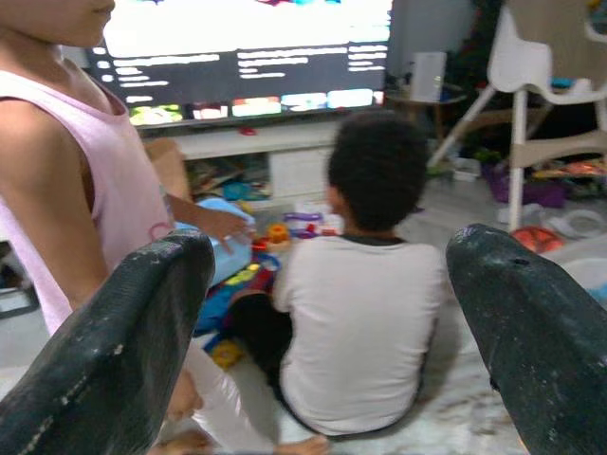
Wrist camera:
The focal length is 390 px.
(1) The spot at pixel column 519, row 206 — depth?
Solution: about 1.289 m
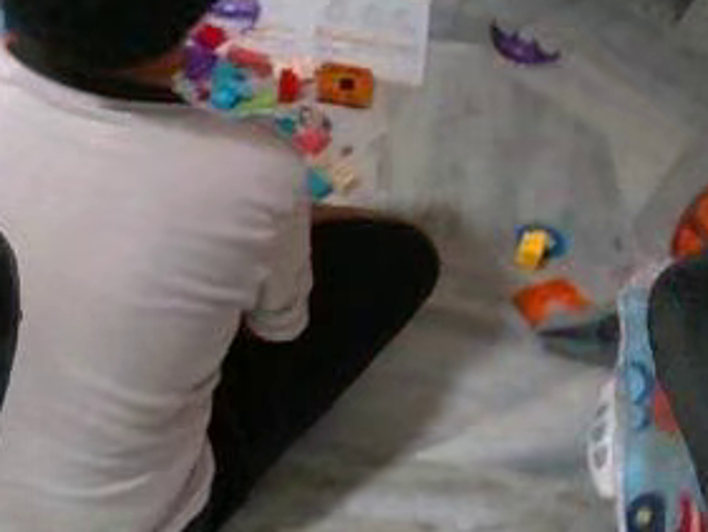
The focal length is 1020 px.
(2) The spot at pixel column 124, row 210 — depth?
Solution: about 0.603 m
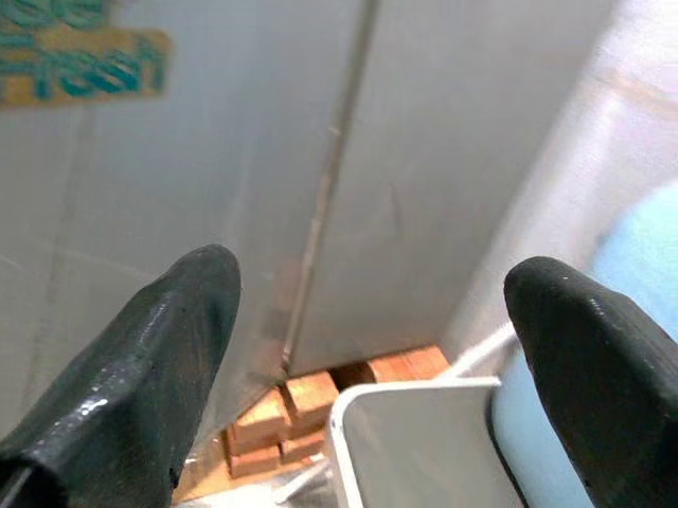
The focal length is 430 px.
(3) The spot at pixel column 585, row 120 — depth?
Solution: about 0.700 m
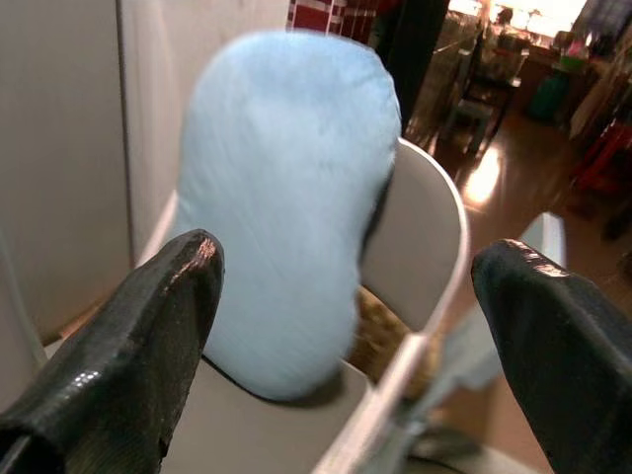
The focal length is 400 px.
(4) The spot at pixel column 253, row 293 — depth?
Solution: about 0.486 m
